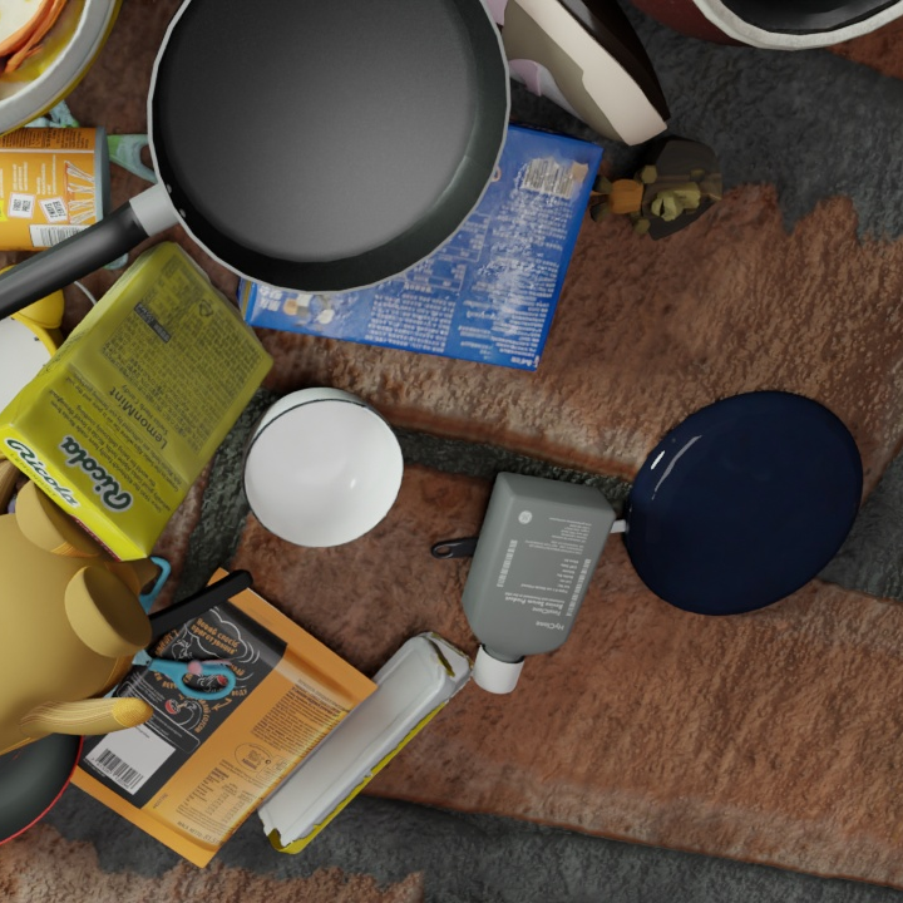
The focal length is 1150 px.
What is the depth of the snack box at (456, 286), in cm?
75.3
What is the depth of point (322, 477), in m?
0.783
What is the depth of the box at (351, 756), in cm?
92.3
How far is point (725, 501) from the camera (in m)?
0.902
